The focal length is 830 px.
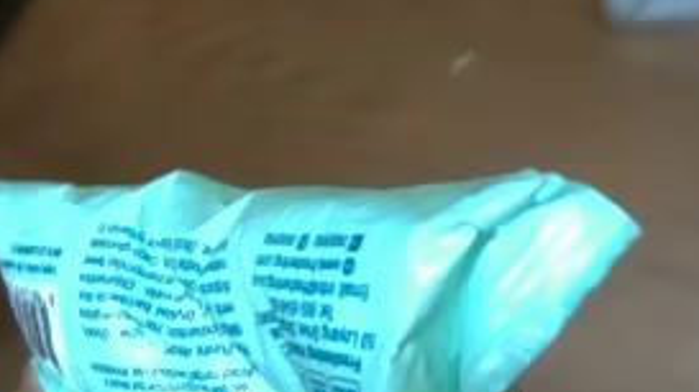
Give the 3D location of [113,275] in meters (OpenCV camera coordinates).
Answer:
(-0.030, 0.010, 0.112)

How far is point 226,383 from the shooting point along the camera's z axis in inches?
4.04

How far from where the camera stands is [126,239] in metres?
0.112

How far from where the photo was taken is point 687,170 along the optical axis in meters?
0.404

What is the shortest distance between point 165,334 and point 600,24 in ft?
1.303

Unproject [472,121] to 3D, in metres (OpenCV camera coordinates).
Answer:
(0.069, -0.041, 0.455)

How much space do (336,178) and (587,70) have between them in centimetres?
15.0

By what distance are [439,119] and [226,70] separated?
0.470ft

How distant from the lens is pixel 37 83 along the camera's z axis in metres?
0.572

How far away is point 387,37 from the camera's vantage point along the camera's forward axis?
49.5 centimetres

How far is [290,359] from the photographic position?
0.091 m

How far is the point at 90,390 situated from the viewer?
4.52 inches

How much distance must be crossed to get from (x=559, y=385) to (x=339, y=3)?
0.267 metres

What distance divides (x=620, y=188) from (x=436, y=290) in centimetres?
35.7

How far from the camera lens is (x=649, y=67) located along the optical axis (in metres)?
0.432

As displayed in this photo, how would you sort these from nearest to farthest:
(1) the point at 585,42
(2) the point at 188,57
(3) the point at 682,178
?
(3) the point at 682,178
(1) the point at 585,42
(2) the point at 188,57

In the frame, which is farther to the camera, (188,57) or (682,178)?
(188,57)

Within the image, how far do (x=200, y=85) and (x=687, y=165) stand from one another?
0.292m

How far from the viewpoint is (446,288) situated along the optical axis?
3.16 inches

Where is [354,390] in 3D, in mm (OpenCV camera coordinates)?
(1, 19, 81)

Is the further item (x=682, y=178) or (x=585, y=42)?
(x=585, y=42)

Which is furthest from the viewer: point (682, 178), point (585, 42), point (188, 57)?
point (188, 57)
